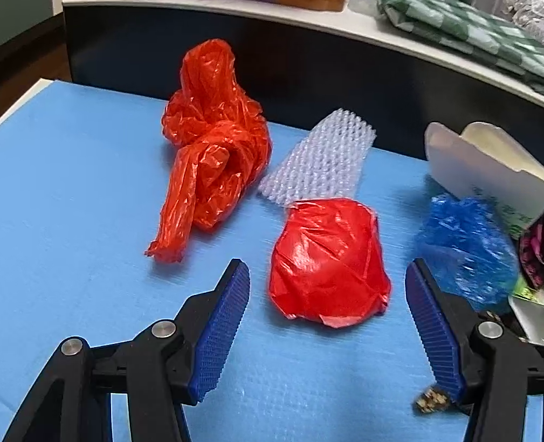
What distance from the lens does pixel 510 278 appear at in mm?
147

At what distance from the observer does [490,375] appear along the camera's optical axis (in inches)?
2.22

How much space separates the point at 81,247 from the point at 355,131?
20.6cm

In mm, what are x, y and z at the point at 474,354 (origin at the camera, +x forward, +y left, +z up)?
(67, -48, -35)

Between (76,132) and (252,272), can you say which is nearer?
(252,272)

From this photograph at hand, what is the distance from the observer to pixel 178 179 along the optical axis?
18.1 centimetres

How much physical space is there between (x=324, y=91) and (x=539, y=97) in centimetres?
19.4

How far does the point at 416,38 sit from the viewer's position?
0.234 meters

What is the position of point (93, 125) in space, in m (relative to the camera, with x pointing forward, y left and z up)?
(0.267, 0.170, 0.081)

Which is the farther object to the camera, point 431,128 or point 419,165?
point 419,165

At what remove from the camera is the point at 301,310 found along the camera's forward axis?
166mm

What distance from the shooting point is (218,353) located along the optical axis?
0.091 metres

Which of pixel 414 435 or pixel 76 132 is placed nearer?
pixel 414 435

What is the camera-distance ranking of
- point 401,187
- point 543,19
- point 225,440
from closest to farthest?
point 225,440, point 401,187, point 543,19

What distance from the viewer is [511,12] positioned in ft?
3.449

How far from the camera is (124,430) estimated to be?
0.129m

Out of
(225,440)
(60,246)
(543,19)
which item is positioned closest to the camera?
(225,440)

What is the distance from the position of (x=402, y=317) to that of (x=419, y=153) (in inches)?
6.42

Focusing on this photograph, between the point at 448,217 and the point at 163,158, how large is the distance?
0.689 feet

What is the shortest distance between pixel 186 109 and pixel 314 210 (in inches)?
4.35

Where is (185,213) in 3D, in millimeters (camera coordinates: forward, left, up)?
(175, 47, 3)

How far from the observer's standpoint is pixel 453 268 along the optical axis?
17.0 centimetres

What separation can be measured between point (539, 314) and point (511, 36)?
376 mm
